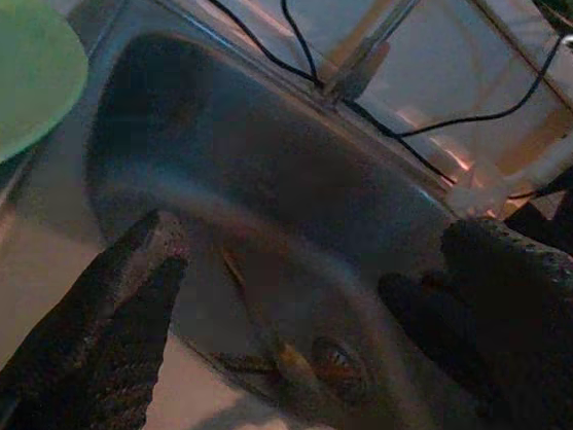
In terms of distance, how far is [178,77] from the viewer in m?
0.377

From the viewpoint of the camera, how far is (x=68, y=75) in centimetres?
17.8

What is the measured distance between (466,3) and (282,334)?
467 millimetres

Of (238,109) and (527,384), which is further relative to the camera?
(238,109)

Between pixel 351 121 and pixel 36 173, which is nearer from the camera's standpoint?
pixel 36 173

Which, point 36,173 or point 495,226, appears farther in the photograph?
point 36,173

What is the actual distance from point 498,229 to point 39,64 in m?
0.192

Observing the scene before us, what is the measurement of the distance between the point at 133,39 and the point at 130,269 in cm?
27.4

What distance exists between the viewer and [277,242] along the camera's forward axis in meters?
0.550

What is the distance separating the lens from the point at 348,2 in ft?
1.588

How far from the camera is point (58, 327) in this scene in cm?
6.3

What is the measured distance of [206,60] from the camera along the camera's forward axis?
15.18 inches

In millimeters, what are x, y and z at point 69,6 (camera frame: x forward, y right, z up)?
(263, -142, 137)

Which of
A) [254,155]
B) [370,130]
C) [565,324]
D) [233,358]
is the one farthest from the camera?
[370,130]

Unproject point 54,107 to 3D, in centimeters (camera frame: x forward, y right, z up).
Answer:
(16.3, -9.4, 4.3)

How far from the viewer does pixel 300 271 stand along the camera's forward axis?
0.559 metres

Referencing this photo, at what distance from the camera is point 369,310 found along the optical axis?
1.921ft

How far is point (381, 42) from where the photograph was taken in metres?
0.464

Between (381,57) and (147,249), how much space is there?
1.463ft

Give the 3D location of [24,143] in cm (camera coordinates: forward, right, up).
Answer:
(14.1, -9.1, 2.5)

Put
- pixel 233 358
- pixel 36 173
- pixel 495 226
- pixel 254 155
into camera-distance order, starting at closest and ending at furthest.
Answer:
pixel 495 226 < pixel 36 173 < pixel 233 358 < pixel 254 155

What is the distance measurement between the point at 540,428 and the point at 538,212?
588 millimetres

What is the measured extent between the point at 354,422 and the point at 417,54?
0.464 m
